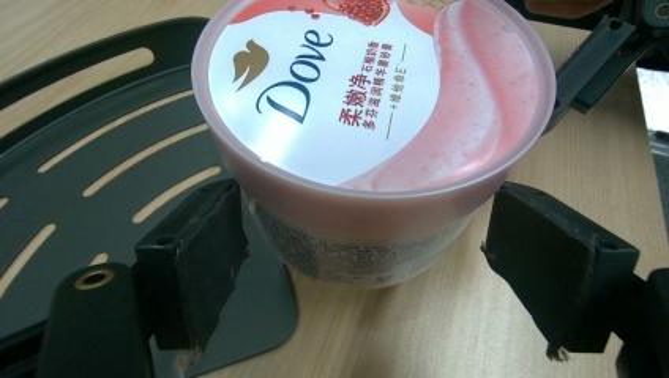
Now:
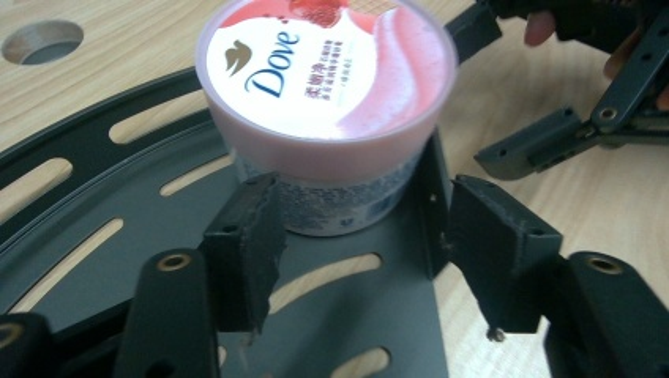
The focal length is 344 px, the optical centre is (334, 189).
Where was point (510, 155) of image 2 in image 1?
moved
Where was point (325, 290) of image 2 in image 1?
[185, 195]
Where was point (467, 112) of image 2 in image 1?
hidden
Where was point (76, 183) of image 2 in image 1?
out of view
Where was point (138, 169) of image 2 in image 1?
[24, 153]
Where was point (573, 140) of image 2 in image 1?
moved
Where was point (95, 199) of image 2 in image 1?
out of view
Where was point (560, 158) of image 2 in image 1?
moved
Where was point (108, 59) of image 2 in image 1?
out of view
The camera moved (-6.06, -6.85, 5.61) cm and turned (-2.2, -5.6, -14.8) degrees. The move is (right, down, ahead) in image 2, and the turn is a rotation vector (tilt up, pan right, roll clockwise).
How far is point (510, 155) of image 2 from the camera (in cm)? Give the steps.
Match in image 1: it moved, so can't triangulate
Depth by eye ≈ 13.9 cm
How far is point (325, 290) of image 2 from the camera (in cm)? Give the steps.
Match in image 1: (185, 195)
Lens distortion: small
Corrected for the turn = (185, 195) rotated by (2.2, 5.6, 14.8) degrees = (228, 149)
Disparity in y = 149 - 290 = -141 px
Pixels from centre = 149 - 189 = -40 px
Depth = (focal length · move down - pixels from centre · move ahead) / disparity = (344 · (-6.85) - (-40) · 5.61) / (-141) = (-2356.4 - (-224.4)) / (-141) = -2132 / (-141) = 15.1 cm
